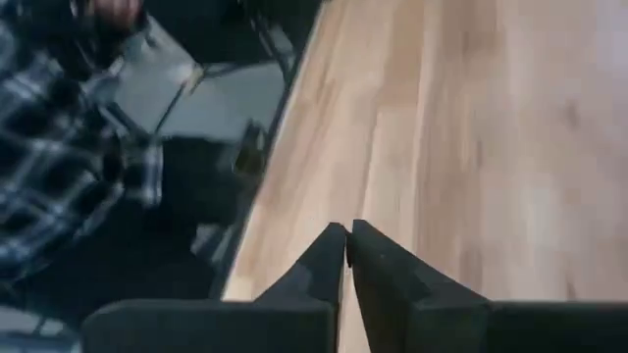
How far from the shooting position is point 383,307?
70mm

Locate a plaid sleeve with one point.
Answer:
(49, 186)

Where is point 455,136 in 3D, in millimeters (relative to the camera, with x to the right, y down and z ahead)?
(130, -38, 293)

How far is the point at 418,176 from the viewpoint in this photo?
0.290 metres

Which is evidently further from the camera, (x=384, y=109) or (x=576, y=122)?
(x=384, y=109)

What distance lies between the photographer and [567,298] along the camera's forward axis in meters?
0.195

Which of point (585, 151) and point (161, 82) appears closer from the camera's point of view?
point (585, 151)

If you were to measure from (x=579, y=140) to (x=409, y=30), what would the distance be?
0.244 meters

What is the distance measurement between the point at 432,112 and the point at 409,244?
0.463 ft

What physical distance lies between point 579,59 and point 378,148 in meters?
0.189

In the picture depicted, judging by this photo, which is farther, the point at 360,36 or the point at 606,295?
the point at 360,36

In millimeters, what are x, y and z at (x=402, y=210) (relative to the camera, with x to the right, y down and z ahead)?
(77, 28, 280)

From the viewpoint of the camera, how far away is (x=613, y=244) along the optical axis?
0.651 ft

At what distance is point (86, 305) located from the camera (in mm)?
425

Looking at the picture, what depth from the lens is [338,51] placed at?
1.506ft

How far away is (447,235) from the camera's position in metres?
0.250

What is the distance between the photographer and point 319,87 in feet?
1.426

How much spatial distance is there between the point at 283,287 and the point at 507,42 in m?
0.365
